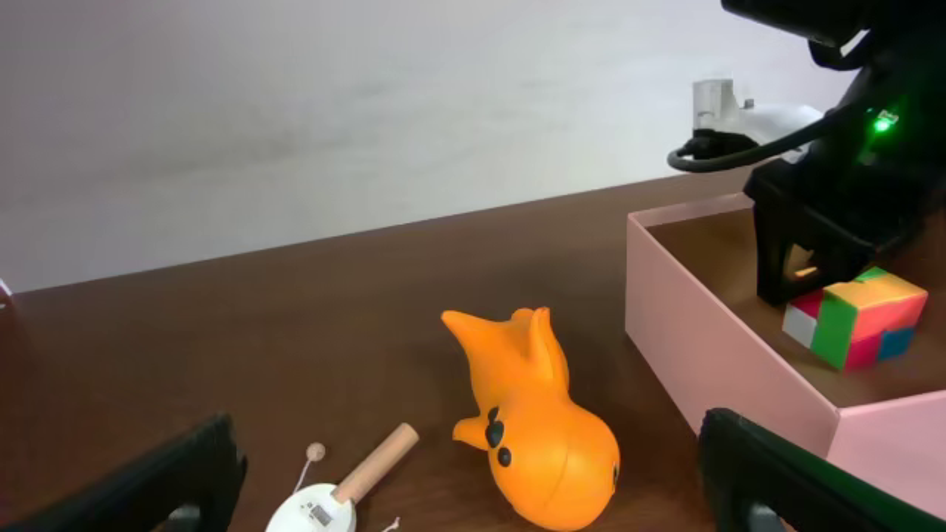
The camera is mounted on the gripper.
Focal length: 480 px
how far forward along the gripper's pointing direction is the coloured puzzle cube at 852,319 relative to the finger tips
That'd be 15.4 centimeters.

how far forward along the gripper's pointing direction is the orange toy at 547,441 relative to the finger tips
That'd be 9.4 centimeters.

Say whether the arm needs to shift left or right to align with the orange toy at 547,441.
It's right for the orange toy at 547,441.

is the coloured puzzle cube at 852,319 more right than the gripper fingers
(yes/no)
Yes

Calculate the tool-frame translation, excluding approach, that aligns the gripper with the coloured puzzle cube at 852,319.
It's 21.0 centimeters to the right and 7.0 centimeters down in the gripper's frame.

